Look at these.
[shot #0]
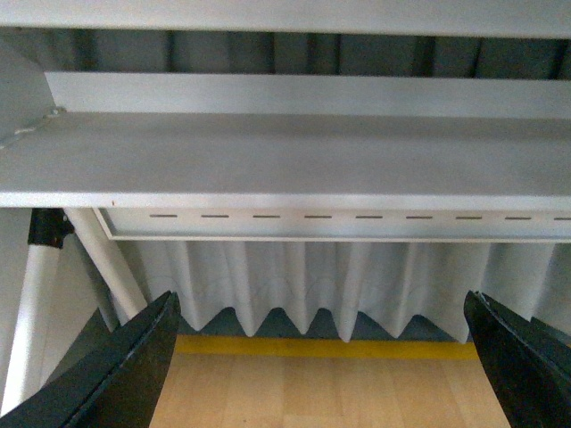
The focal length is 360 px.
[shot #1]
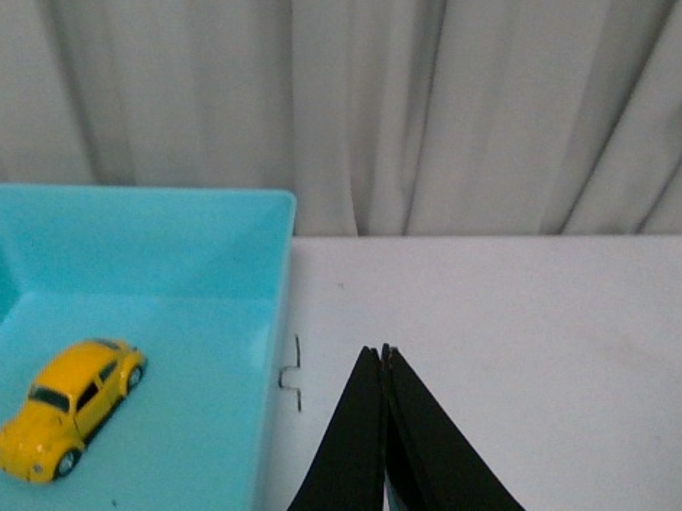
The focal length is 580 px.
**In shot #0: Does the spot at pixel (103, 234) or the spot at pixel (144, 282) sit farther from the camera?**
I'd go with the spot at pixel (144, 282).

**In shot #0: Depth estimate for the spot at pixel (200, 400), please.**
The camera is 727 mm from the spot at pixel (200, 400).

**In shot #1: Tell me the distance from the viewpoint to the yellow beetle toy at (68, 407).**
Looks like 342 mm.

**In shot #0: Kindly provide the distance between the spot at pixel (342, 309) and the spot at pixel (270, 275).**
The distance is about 173 mm.

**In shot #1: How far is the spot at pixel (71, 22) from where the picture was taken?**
The camera is 420 mm from the spot at pixel (71, 22).

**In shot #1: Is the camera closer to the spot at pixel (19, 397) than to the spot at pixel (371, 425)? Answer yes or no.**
no

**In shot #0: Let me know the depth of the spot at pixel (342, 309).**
777 mm or so.

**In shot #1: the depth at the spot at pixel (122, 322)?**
Around 454 mm.

